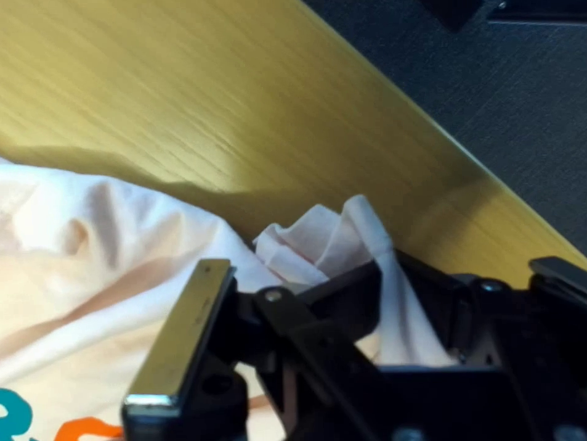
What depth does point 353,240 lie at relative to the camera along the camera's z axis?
0.583 ft

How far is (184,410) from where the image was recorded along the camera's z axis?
0.084 m

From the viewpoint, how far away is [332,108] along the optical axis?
17.7cm

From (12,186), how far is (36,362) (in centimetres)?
8.3

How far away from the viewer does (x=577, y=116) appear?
34.03 inches

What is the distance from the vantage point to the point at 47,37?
163 millimetres

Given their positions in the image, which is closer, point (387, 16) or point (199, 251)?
point (199, 251)

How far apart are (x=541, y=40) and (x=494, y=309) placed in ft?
2.864

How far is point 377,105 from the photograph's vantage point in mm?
177

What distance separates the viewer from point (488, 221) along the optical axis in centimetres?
20.0

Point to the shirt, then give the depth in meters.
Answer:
[64,319], 0.201 meters

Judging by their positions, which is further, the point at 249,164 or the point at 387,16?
the point at 387,16

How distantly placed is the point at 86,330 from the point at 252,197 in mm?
90

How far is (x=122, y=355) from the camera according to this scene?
0.212 m

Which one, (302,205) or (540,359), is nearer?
(540,359)

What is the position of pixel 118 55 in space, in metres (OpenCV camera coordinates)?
(-0.064, -0.060, 0.167)

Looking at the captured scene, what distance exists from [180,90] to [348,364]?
0.410ft

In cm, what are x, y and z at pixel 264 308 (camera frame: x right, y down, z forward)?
(-0.7, 2.2, 11.6)
